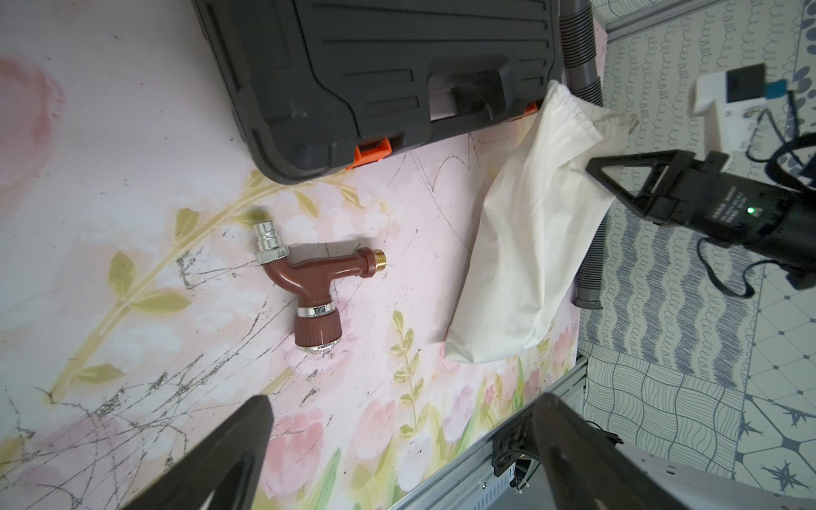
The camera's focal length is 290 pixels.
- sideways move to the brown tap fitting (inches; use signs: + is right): -3.0
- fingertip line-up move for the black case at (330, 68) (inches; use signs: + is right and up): [-1.7, +4.0]
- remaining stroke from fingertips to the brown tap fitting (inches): 5.3
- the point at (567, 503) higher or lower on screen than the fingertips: lower
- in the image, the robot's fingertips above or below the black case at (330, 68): below
